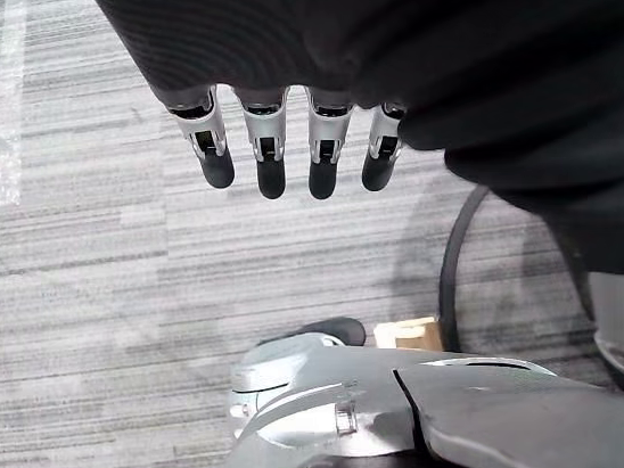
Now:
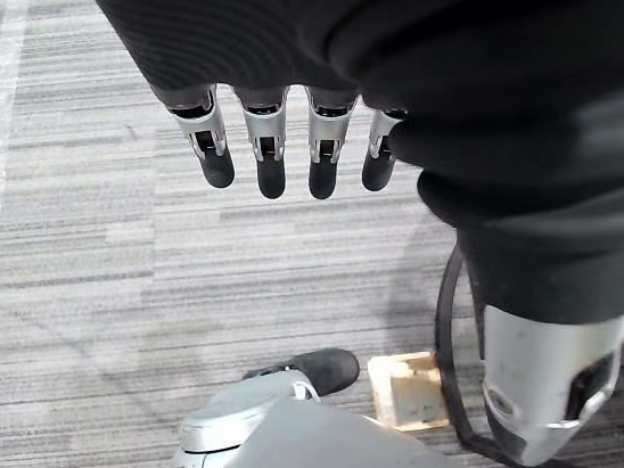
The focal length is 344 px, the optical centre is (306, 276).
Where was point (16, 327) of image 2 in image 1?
[44, 307]
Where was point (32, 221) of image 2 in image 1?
[50, 207]
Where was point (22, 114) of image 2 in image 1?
[31, 102]
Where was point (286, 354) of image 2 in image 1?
[296, 324]
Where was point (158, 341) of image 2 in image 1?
[176, 315]
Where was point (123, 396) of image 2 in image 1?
[147, 367]
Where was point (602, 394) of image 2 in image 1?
moved
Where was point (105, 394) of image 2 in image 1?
[130, 365]
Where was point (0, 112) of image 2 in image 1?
[10, 101]
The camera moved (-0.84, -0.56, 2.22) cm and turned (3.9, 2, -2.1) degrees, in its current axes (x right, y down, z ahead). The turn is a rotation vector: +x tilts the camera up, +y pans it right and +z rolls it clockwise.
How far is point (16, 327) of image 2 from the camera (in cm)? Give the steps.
Match in image 1: (44, 307)
Lens distortion: small
Corrected for the turn = (44, 307) rotated by (-3.9, -2, 2.1) degrees = (21, 322)
Parallax in x = 21 - 16 = 5 px, too small to triangulate
Estimated depth ≈ 57.1 cm
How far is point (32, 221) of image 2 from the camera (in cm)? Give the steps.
Match in image 1: (50, 207)
Lens distortion: small
Corrected for the turn = (50, 207) rotated by (-3.9, -2, 2.1) degrees = (37, 220)
Parallax in x = 37 - 32 = 5 px, too small to triangulate
Estimated depth ≈ 62.1 cm
